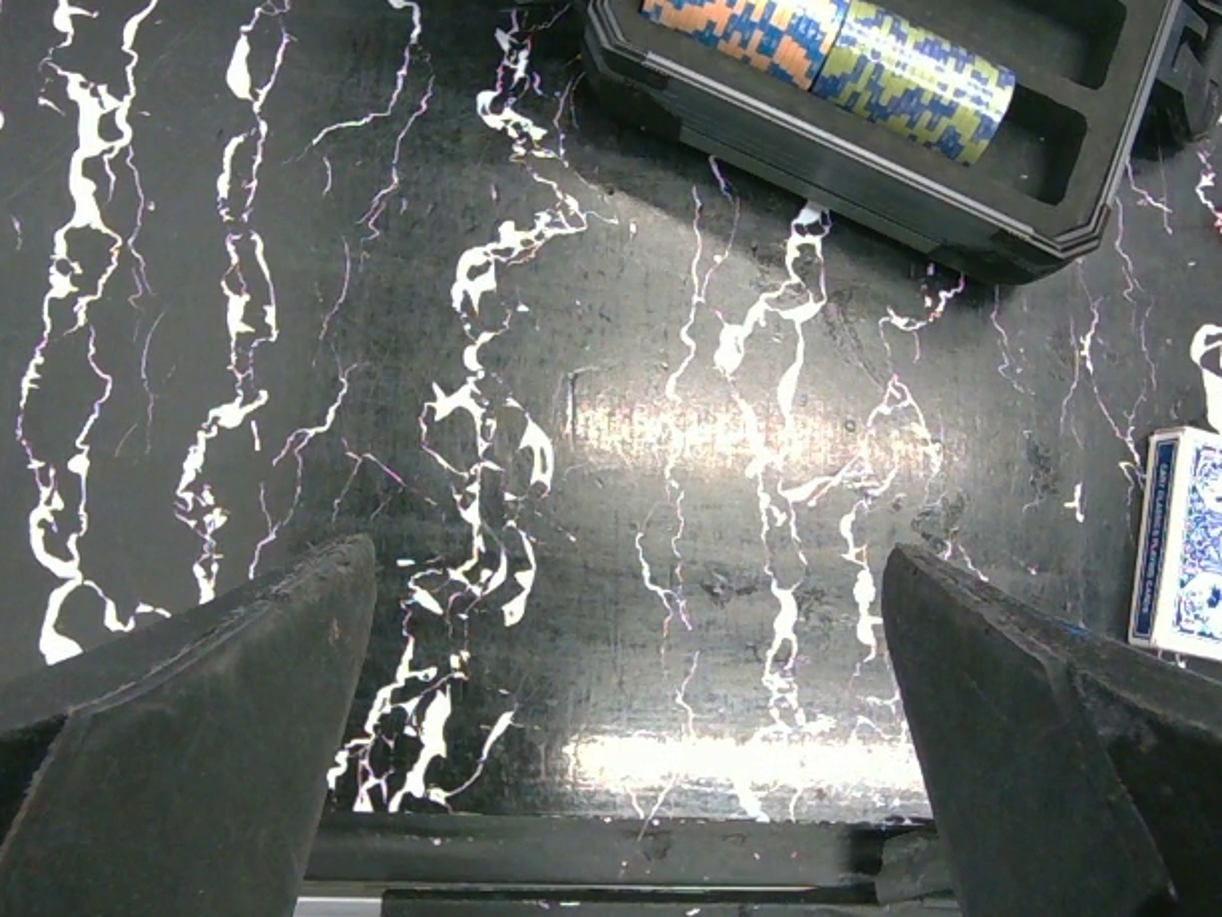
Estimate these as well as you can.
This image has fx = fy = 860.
Prompt: Give an estimate of the distance between the moulded tray @ (1009, 216) and the teal chip roll @ (898, 76). (Unit: inches)
Response: 2.6 inches

Prompt: Roughly how long would you say the teal chip roll @ (898, 76) is? (Unit: inches)
Response: 2.6 inches

